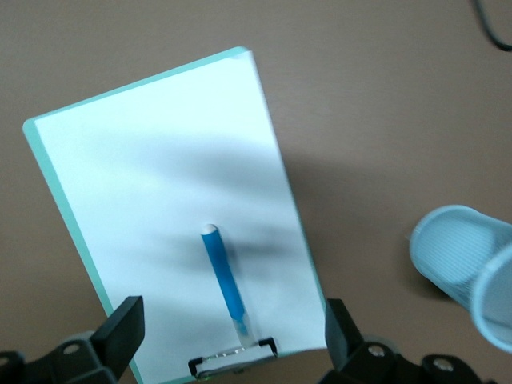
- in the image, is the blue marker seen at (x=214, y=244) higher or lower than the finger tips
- higher
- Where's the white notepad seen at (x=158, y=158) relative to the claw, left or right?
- left
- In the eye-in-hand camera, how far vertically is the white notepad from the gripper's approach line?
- up by 7.8 cm
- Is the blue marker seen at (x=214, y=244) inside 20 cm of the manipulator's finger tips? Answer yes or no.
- yes
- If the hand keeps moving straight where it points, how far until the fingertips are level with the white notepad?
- 14.0 cm
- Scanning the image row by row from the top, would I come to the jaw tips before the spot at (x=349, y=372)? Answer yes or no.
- yes
